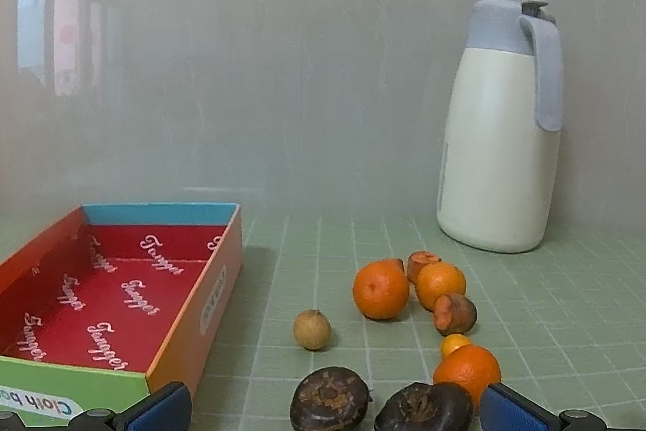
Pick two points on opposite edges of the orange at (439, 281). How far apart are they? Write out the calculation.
Actual size: about 3.9 cm
Edge pixels: (416, 293), (461, 271)
Size in pixels = sqrt((461 - 416)^2 + (293 - 271)^2) = 50 px
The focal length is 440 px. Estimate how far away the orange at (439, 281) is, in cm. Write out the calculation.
Distance from the camera = focal length * actual size / size in pixels = 440 * 3.9 / 50 = 34.3 cm
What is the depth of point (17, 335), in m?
0.271
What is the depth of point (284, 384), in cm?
26.2
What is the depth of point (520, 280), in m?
0.394
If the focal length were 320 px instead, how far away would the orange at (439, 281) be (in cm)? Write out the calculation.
Distance from the camera = focal length * actual size / size in pixels = 320 * 3.9 / 50 = 25.0 cm
